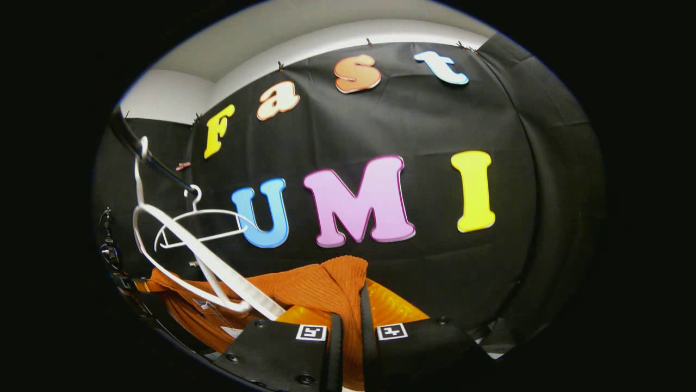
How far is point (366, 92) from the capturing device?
53.2 cm

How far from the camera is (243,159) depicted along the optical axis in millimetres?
651

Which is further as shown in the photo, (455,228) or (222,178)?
(222,178)

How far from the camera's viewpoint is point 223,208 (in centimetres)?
69.2

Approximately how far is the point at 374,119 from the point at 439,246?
1.720ft

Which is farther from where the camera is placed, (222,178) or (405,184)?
(222,178)

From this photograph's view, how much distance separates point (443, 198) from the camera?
479mm

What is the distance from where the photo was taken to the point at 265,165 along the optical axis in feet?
2.060

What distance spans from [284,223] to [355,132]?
45.1 centimetres

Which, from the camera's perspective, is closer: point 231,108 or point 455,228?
point 455,228

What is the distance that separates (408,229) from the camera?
507 millimetres

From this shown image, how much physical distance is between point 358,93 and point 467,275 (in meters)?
0.863

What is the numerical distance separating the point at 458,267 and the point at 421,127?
556 mm

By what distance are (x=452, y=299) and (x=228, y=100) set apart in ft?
5.235

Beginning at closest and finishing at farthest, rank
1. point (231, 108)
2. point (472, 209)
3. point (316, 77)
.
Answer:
1. point (472, 209)
2. point (316, 77)
3. point (231, 108)

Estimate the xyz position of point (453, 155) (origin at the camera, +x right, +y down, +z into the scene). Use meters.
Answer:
(0.331, -0.163, 0.465)

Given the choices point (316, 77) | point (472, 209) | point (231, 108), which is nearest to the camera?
point (472, 209)

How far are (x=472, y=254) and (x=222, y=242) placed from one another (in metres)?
1.125

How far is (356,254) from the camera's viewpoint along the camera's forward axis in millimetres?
556

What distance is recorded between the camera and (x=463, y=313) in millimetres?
480

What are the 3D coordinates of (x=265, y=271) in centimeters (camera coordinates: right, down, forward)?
(-38.2, 36.3, 66.0)

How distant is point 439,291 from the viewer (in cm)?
49.5

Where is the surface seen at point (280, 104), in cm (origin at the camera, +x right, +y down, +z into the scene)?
(-30.2, -47.5, 60.8)
